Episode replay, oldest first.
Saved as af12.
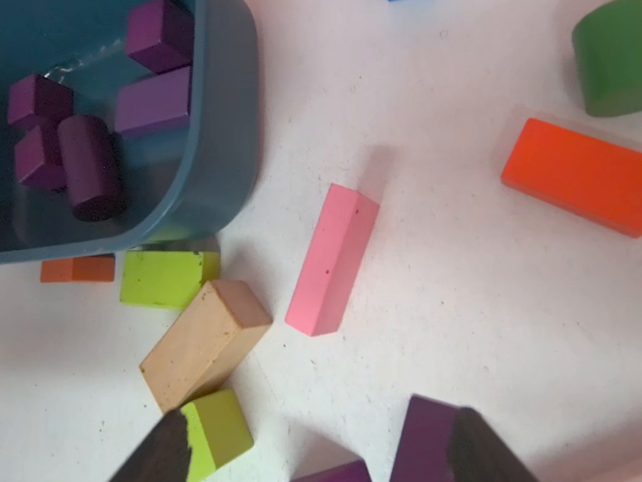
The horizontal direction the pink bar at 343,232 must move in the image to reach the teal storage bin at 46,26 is left.
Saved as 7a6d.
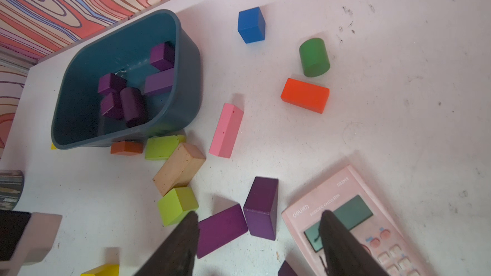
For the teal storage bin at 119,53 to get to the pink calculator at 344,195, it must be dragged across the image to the right.
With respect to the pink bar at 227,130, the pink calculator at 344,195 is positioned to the right in the frame.
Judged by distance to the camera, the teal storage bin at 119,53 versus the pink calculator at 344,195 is farther.
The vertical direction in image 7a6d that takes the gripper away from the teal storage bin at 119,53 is down.
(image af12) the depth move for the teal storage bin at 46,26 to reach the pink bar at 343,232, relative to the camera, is closer
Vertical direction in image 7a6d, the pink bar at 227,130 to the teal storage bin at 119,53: up.
